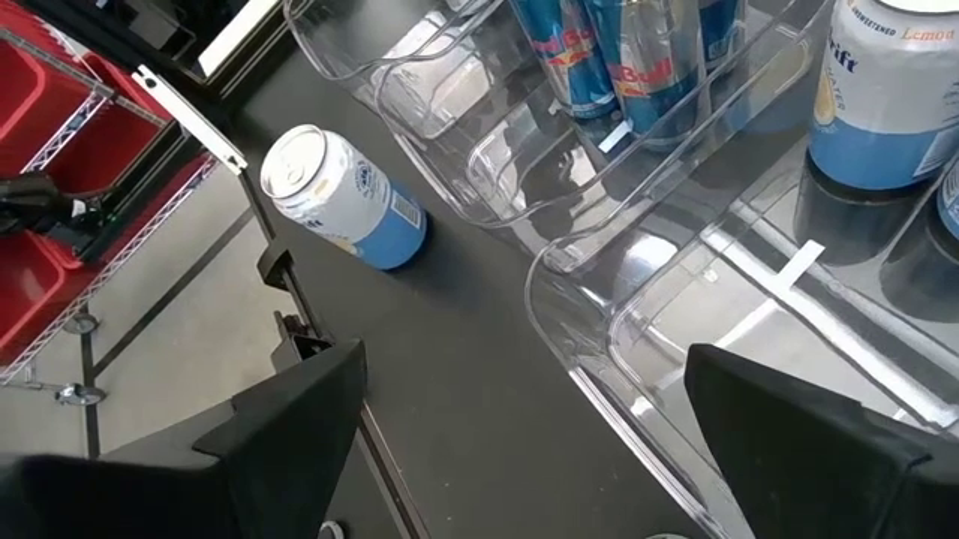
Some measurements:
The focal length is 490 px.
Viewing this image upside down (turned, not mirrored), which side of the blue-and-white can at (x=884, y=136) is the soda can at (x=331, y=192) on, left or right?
right

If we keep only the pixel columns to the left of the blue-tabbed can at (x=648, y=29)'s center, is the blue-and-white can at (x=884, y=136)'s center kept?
no

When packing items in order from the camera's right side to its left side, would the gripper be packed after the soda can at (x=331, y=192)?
no

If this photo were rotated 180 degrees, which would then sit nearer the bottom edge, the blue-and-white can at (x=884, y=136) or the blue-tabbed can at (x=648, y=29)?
the blue-tabbed can

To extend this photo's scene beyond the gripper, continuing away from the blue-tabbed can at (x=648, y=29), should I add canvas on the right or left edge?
left

